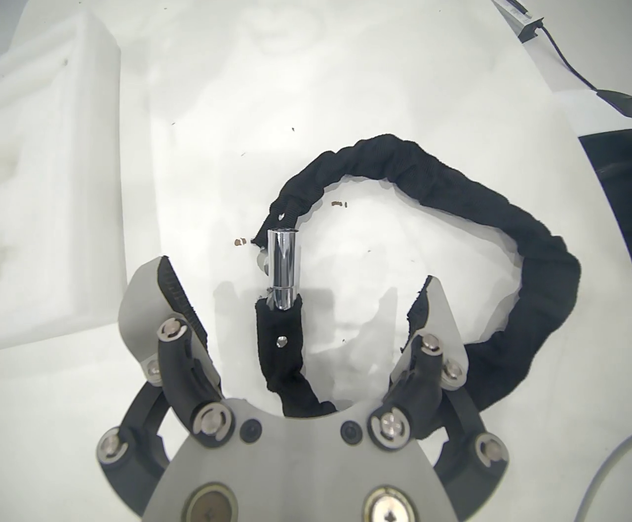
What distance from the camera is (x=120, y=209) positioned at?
196 millimetres

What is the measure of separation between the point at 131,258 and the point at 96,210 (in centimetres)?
4.3

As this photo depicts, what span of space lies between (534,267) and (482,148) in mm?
98

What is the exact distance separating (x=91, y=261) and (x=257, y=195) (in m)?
0.13

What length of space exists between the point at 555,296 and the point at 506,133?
0.13 m

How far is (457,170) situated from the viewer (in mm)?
175

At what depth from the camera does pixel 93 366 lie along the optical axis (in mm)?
171

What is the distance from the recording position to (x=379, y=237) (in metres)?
0.17

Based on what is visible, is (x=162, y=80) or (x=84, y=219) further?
(x=162, y=80)

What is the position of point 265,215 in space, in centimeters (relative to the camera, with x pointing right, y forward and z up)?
(-2.8, 18.3, 3.9)

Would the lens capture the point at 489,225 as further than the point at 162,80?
No

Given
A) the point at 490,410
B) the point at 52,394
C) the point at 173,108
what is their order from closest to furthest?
the point at 490,410 < the point at 52,394 < the point at 173,108

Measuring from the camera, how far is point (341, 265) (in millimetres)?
170

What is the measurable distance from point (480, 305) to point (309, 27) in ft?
0.94

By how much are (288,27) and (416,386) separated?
0.31 m

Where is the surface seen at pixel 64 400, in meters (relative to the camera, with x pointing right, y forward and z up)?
(-0.185, 0.167, -0.105)

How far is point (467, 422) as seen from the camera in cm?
6.9

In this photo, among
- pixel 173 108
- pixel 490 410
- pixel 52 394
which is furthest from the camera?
pixel 173 108

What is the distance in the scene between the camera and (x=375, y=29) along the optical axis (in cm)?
20.8

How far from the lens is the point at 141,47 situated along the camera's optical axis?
23.4 centimetres

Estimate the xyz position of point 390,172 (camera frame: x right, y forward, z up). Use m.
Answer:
(0.061, 0.161, 0.064)

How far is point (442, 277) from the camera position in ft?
0.53
